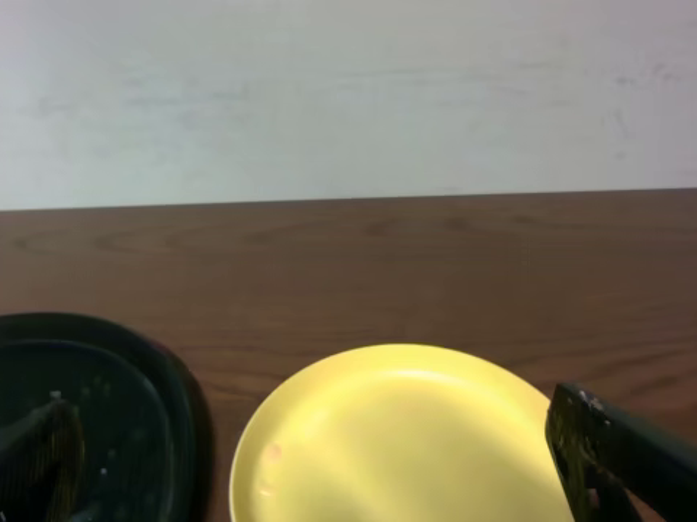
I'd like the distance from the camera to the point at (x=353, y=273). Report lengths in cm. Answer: Approximately 47.1 cm
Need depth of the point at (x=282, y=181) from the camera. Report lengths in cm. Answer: Approximately 61.5 cm
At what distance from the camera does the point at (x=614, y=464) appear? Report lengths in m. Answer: Approximately 0.080 m
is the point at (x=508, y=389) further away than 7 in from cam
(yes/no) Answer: Yes
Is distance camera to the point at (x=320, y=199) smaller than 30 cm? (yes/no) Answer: No
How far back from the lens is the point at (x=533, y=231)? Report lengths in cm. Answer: Approximately 53.8 cm
